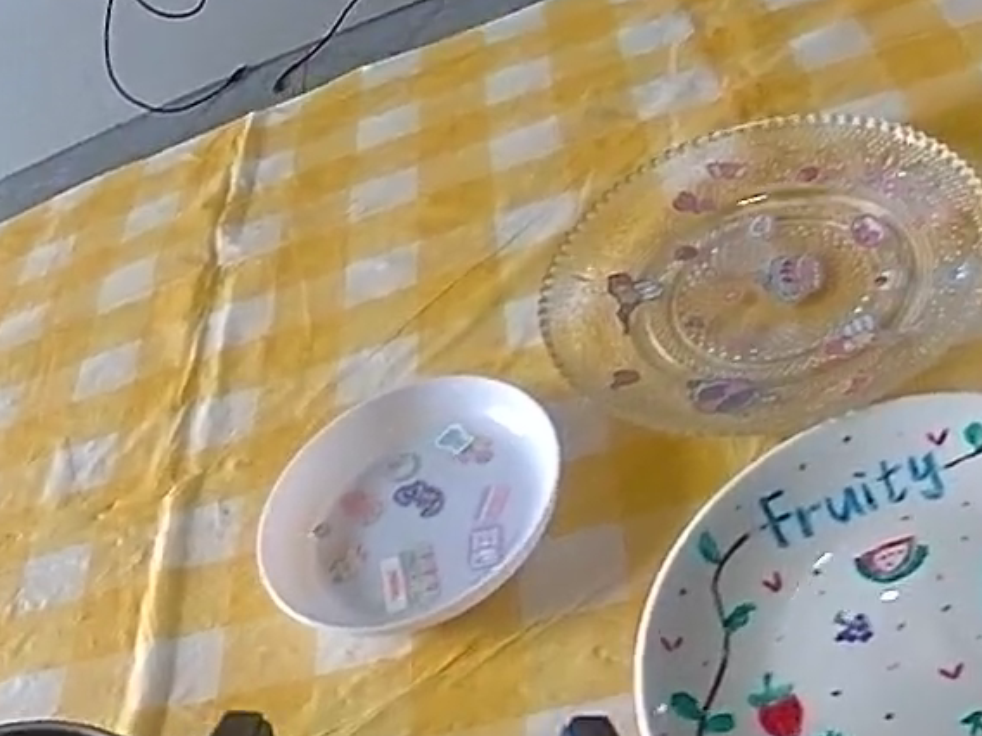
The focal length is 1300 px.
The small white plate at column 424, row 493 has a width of 9 cm.
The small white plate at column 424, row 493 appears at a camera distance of 38 cm.
